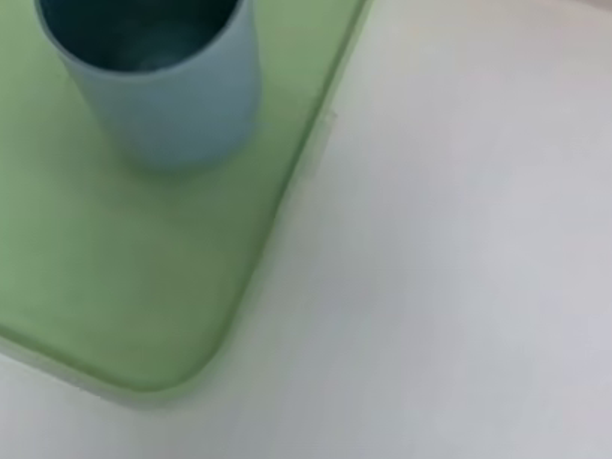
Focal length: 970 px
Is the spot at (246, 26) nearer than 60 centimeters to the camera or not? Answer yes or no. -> Yes.
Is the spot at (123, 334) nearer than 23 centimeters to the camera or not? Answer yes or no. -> No.
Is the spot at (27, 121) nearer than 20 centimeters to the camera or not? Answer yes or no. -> No.
